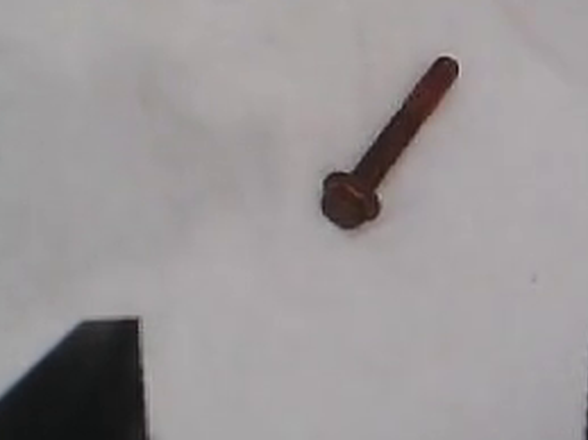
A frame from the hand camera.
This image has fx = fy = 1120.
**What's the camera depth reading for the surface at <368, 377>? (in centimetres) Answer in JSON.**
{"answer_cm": 33.9}

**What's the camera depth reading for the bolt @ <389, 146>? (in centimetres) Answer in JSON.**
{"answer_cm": 34.3}

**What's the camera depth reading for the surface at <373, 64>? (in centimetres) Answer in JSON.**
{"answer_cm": 36.1}

